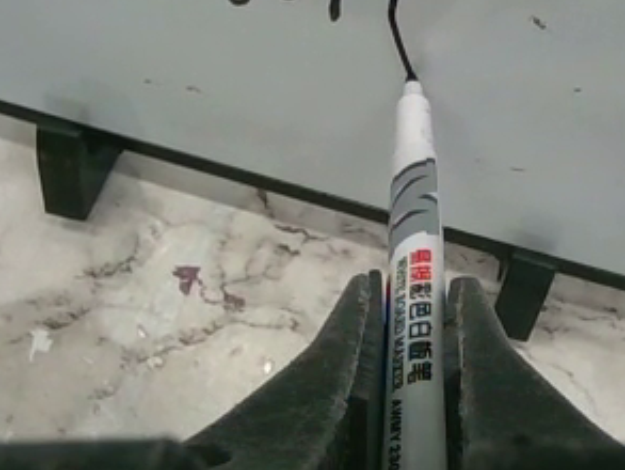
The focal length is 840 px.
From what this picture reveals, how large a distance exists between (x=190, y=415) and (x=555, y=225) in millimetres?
118

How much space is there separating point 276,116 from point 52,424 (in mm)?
109

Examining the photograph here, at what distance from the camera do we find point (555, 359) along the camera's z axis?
0.244 m

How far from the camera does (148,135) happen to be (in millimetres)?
260

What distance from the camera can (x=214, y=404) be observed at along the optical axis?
25.2 cm

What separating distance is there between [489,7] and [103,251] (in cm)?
14.8

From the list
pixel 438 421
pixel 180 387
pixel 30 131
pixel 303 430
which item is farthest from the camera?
pixel 30 131

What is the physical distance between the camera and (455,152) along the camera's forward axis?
222 millimetres

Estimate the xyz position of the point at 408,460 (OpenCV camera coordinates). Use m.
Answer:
(0.012, 0.028, 0.105)

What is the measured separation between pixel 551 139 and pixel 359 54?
0.174 ft

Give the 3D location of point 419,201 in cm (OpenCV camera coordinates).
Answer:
(2.0, -0.6, 15.9)

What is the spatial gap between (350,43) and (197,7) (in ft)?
0.131

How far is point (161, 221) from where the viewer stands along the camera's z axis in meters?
0.275

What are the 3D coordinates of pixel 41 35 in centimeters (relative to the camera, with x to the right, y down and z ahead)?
(-7.3, -5.5, 24.1)

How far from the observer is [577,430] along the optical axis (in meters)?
0.082

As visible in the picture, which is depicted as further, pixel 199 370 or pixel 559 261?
pixel 199 370

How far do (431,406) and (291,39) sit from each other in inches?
4.93

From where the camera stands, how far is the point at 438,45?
0.652 ft

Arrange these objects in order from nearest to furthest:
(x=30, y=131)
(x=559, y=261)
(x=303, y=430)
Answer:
(x=303, y=430) < (x=559, y=261) < (x=30, y=131)

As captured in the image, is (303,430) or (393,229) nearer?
(303,430)

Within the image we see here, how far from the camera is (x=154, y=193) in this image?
27.9 cm

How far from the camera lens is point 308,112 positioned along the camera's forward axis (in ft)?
0.755

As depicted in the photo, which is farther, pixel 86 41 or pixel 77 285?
pixel 77 285
